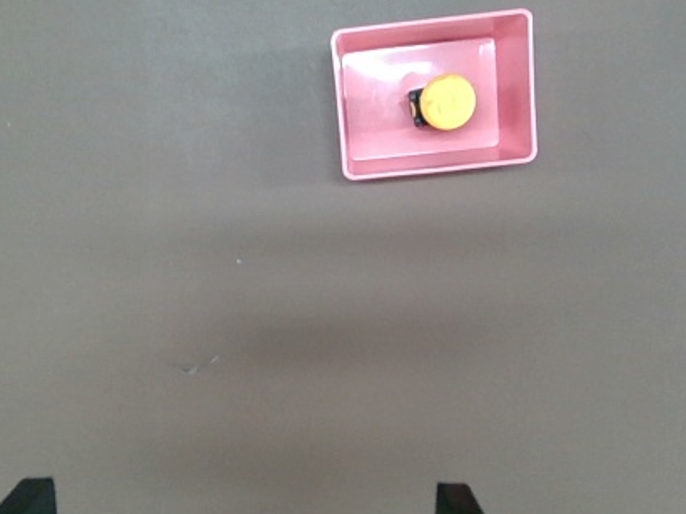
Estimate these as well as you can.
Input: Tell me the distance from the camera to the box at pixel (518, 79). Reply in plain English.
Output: Roughly 0.503 metres.
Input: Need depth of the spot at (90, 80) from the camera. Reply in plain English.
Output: The spot at (90, 80) sits about 0.531 metres away.
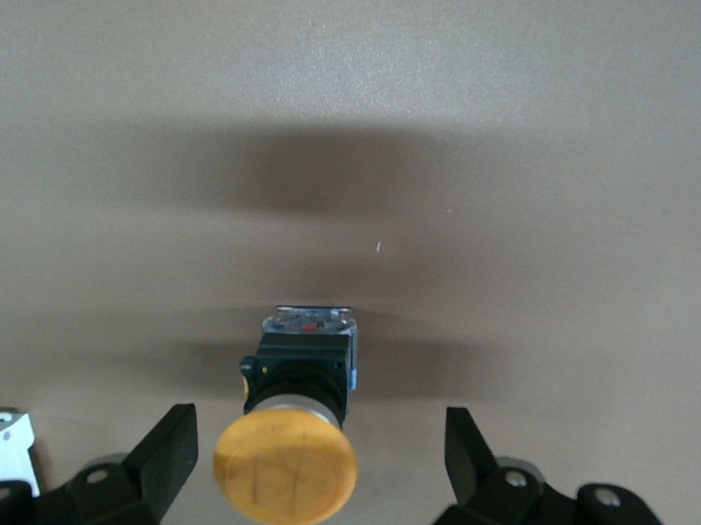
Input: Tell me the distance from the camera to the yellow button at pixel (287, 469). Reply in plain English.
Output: Roughly 0.110 metres.
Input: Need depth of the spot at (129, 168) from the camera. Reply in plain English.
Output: The spot at (129, 168) sits about 0.163 metres away.
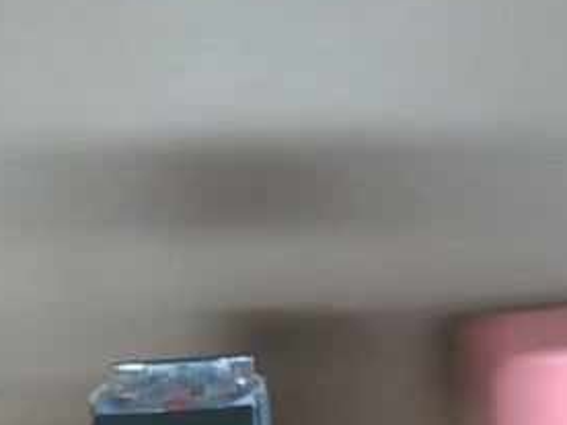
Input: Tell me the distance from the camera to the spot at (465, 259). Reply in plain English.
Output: Roughly 0.271 metres.
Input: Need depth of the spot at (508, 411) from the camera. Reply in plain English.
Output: The spot at (508, 411) sits about 0.277 metres away.
